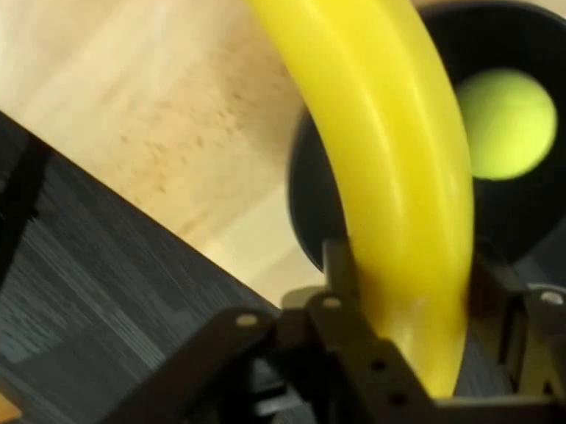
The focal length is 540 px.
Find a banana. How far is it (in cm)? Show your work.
Position in the image: (389, 142)
Opposite edges: (340, 198), (468, 150)
Size in the image = sqrt((468 - 340)^2 + (198 - 150)^2) = 137 px
True size ≈ 3.6 cm
Distance from the camera = focal length * true size / size in the image = 540 * 3.6 / 137 = 14.2 cm
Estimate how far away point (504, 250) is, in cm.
30.2
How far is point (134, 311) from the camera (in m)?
1.341
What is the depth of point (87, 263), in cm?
124.2
